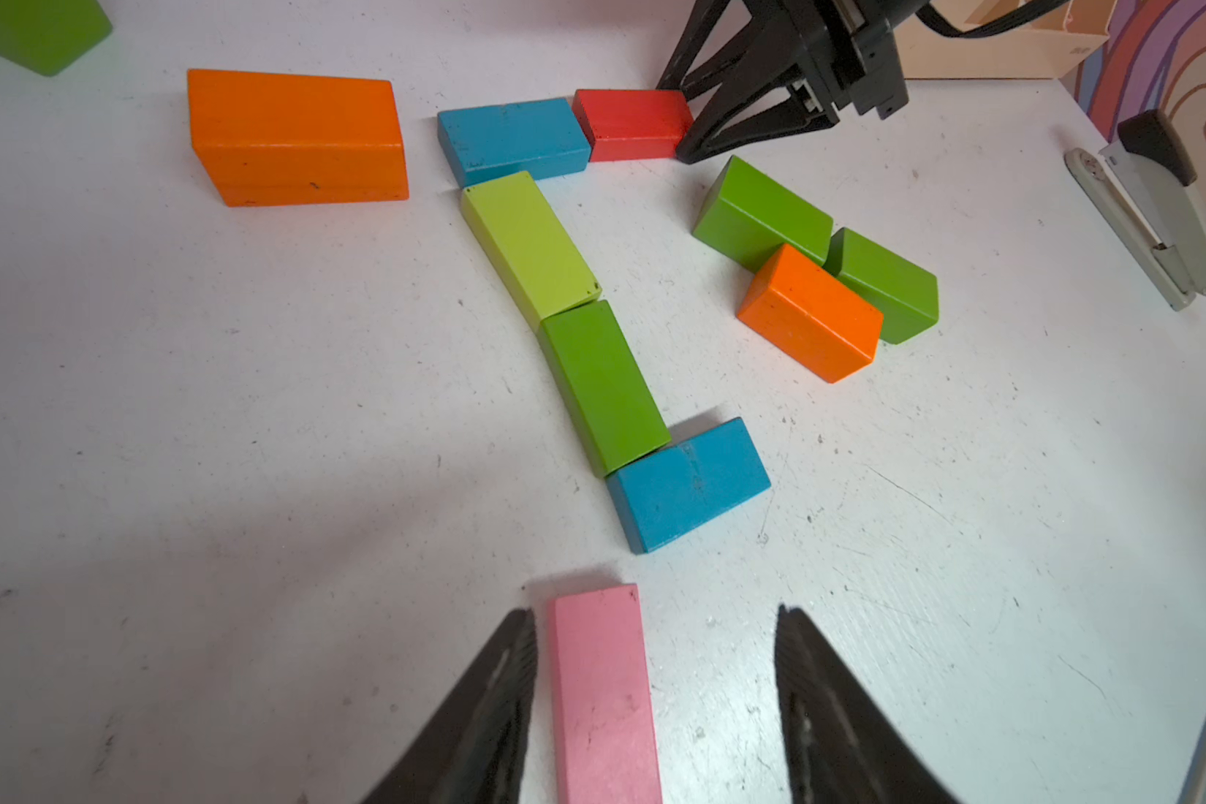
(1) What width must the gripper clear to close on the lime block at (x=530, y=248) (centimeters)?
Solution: Around 3.2 centimeters.
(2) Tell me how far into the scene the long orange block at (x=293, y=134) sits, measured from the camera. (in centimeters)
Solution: Around 16.2 centimeters.
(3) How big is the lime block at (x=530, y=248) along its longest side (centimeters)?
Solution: Around 6.0 centimeters.
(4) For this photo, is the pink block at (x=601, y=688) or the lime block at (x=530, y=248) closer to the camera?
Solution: The pink block.
